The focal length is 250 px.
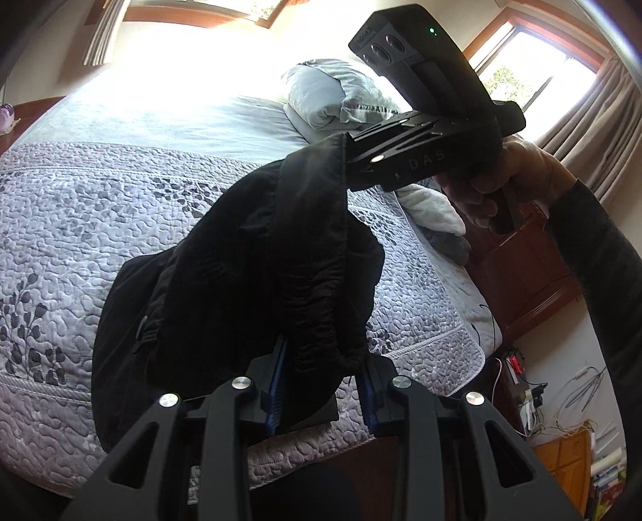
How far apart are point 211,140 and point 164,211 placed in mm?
410

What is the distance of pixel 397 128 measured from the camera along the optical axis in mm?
158

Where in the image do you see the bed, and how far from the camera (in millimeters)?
(120, 192), 373 millimeters

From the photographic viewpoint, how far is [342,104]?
0.85 meters

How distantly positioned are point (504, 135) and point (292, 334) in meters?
0.18

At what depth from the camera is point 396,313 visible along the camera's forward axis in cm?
57.9

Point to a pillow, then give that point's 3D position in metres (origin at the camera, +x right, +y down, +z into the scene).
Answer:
(321,92), at (0.005, -0.812, 0.902)

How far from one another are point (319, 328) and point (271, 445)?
0.29 m

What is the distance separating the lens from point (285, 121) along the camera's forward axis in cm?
109.3

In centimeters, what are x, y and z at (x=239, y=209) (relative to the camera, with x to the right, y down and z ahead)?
(-4.1, -3.2, 11.9)

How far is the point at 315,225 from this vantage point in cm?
10.3

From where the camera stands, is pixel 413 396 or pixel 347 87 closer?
pixel 413 396

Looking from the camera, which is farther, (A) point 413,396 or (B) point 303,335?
(B) point 303,335

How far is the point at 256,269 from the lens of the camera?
114 millimetres

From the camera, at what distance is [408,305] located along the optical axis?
0.62 meters

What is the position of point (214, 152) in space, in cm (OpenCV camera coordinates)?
(-32.4, -36.3, 63.9)

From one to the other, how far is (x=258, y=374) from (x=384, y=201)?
0.98 m

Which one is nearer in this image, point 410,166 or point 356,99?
point 410,166

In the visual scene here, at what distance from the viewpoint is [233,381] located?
0.255 ft

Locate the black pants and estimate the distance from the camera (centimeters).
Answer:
(257, 281), 11.4 centimeters
